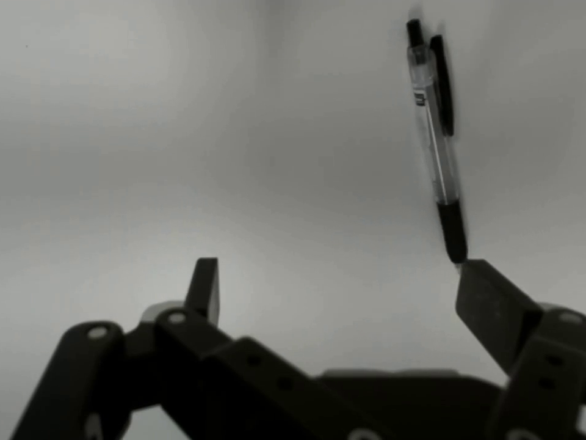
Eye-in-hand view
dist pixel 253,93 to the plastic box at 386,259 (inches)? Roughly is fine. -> No plastic box in view, so I can't say.
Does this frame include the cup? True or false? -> false
